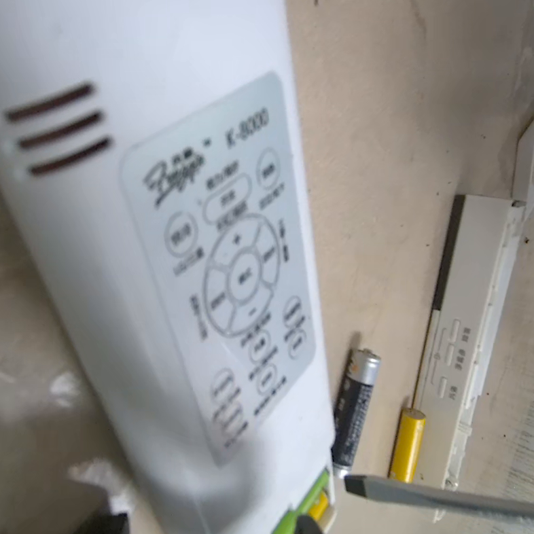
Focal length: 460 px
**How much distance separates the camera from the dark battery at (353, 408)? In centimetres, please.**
15.8 centimetres or so.

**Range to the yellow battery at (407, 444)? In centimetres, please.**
Around 21.7 centimetres.

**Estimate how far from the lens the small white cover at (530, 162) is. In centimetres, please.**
It's roughly 26.8 centimetres from the lens.

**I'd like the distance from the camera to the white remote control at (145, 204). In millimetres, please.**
About 61 millimetres.

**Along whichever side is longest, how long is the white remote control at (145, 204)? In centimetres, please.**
My estimate is 6.0 centimetres.

